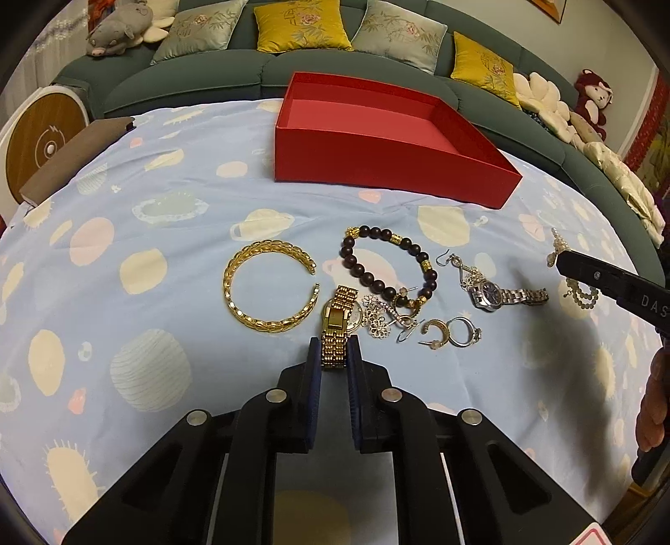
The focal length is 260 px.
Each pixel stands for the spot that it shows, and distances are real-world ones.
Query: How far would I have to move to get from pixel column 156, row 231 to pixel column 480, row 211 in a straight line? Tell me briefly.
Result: Best guess: 0.288m.
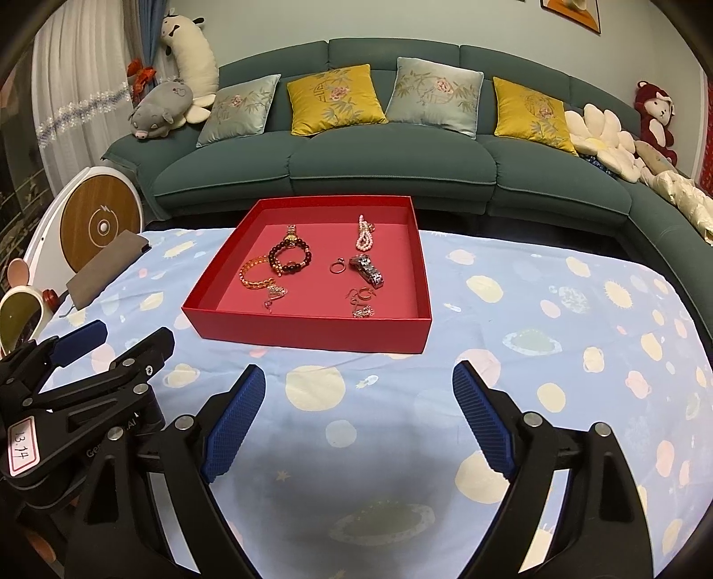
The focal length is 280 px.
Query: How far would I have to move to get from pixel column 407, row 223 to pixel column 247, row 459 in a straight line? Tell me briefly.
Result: Best guess: 0.366m.
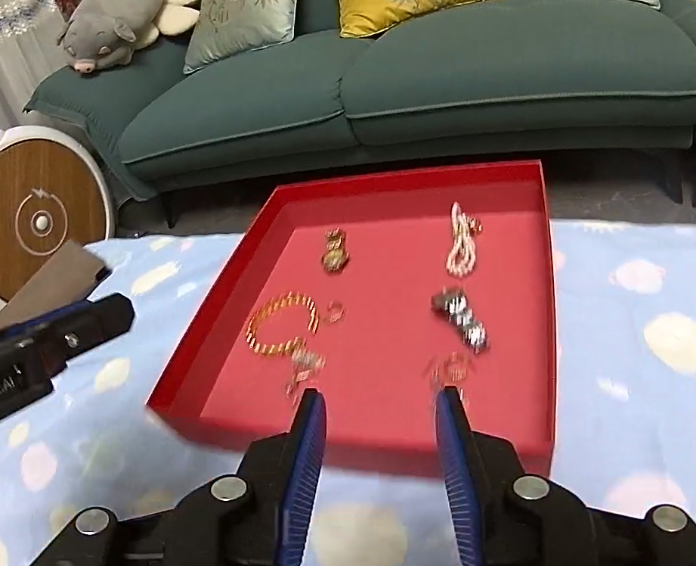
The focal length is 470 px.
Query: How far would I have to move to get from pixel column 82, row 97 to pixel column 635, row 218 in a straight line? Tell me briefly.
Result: Best guess: 1.461m.
